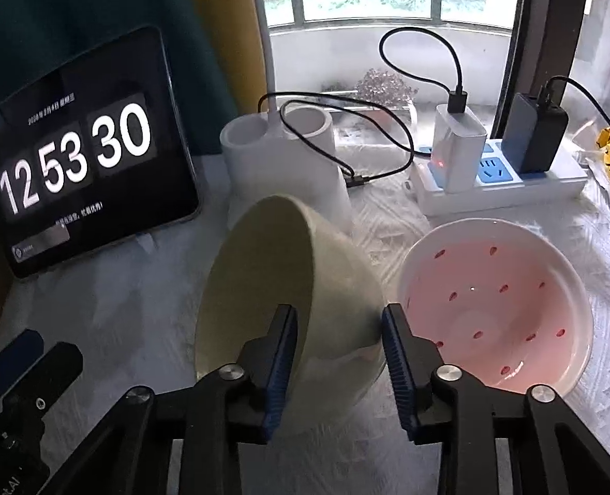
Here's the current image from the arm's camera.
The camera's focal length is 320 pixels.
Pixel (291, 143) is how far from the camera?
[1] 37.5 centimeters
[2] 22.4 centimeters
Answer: 2
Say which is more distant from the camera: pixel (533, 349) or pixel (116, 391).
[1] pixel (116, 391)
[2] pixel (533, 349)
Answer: 1
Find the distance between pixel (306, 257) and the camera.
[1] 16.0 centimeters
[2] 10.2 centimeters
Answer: 1
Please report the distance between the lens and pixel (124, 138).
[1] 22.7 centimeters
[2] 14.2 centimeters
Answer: 1
